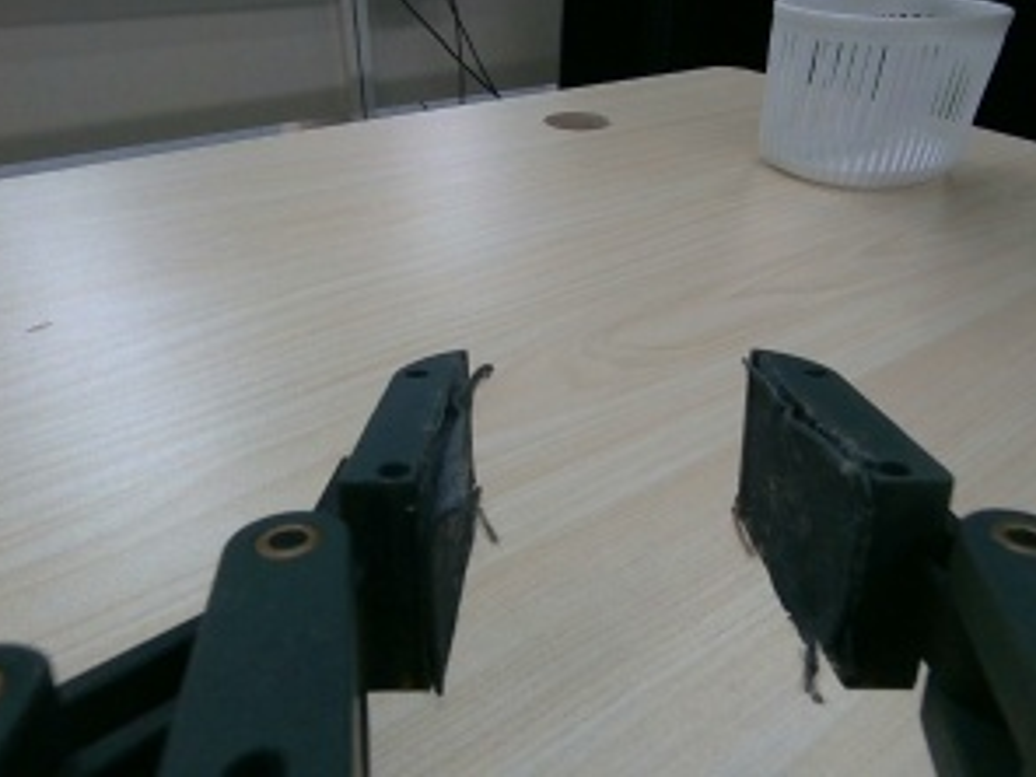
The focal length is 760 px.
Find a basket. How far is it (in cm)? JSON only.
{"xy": [880, 61], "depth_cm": 40.3}
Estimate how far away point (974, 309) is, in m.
0.329
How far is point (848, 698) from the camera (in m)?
0.167
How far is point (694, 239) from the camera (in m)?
0.383
